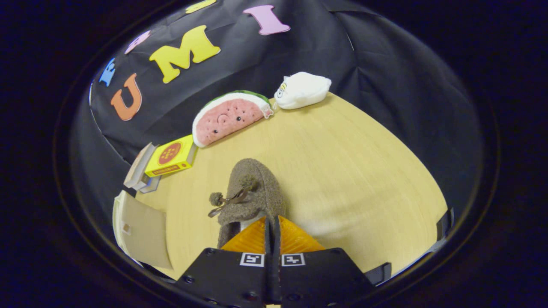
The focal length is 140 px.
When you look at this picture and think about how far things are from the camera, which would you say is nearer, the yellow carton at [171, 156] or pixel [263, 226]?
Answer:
pixel [263, 226]
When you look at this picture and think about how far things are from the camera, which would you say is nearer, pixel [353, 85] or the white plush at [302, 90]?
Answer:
the white plush at [302, 90]
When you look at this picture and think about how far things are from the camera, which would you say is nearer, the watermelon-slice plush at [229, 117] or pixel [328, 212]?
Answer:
pixel [328, 212]
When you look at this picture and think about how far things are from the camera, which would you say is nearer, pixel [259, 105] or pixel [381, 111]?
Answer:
pixel [259, 105]
